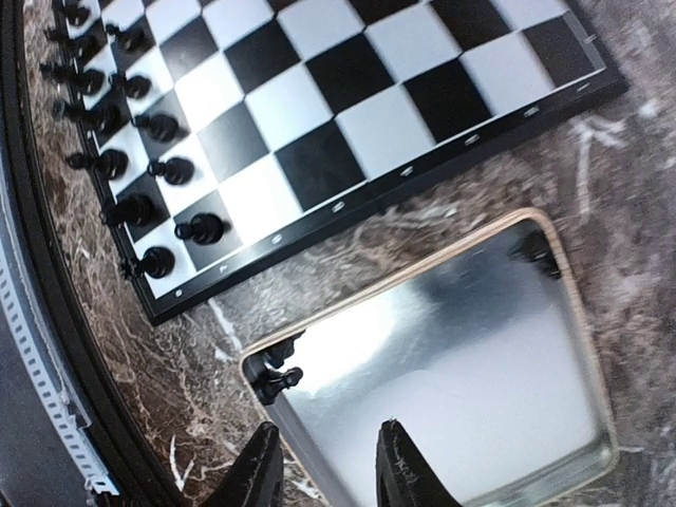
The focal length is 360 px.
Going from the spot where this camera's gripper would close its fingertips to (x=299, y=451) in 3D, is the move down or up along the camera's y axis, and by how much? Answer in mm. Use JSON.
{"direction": "down", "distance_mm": 61}

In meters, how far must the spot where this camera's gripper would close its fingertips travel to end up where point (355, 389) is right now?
0.092

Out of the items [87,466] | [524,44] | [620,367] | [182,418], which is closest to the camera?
[524,44]

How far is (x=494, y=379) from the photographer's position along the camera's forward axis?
0.546 feet

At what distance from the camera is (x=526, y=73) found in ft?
0.427

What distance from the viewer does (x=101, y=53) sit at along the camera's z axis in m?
0.174

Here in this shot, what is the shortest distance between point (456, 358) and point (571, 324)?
6.4 centimetres

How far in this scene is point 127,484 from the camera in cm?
23.9

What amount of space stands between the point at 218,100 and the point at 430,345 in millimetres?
160

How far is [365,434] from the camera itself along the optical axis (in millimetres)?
185

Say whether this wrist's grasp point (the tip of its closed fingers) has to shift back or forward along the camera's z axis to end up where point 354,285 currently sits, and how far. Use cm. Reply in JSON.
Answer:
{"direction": "forward", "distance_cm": 8.2}

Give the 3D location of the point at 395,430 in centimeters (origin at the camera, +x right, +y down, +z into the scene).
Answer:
(1.7, 4.5, 8.5)

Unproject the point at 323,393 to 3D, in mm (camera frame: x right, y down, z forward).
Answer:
(-2, 75, 186)

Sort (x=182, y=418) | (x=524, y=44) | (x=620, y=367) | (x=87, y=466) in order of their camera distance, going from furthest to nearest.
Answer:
(x=87, y=466) > (x=182, y=418) > (x=620, y=367) > (x=524, y=44)

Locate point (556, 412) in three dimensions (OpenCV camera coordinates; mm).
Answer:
(127, 88, 161)

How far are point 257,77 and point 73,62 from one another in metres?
0.149

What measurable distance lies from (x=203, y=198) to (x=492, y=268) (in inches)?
5.66

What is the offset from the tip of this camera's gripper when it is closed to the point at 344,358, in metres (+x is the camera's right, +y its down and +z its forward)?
(0.008, 0.001, 0.087)

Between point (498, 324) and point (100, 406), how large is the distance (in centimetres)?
28.4

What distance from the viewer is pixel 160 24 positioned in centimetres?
16.3

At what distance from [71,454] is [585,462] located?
16.45 inches

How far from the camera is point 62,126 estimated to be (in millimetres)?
207

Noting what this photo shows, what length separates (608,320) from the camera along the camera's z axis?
0.149 meters

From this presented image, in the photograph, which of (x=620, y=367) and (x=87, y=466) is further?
(x=87, y=466)

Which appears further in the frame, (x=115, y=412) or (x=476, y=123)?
(x=115, y=412)

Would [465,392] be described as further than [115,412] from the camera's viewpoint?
No

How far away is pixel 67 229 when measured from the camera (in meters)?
0.214
